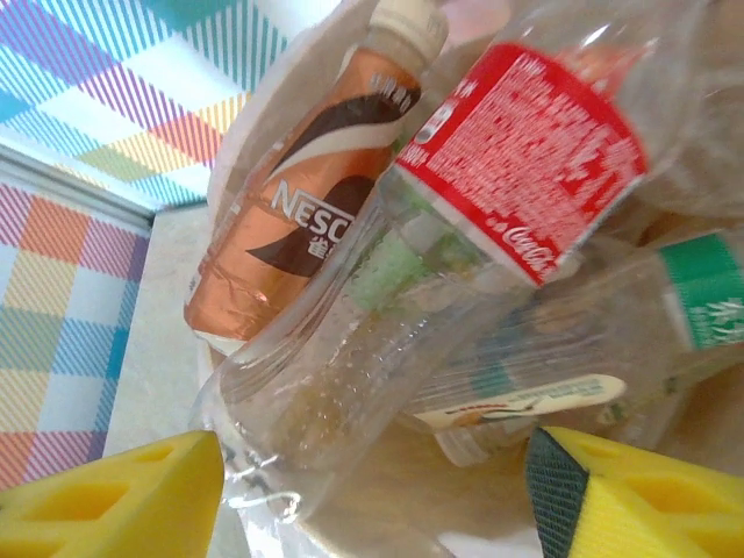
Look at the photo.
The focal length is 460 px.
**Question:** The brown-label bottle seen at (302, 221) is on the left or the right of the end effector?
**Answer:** Left, judging by the image.

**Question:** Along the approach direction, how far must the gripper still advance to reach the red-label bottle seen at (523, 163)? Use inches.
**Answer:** Around 2.1 inches forward.

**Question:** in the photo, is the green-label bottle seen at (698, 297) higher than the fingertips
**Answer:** Yes.

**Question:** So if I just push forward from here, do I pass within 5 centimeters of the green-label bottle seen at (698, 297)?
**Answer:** No.

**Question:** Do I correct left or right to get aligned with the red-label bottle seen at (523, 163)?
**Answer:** My answer: right.

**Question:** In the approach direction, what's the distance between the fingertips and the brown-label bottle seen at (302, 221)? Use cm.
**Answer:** Approx. 10.1 centimeters.

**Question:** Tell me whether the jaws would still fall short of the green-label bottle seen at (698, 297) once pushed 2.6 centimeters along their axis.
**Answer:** Yes.

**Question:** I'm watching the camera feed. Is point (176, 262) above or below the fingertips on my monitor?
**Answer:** In the picture, point (176, 262) is above the fingertips.

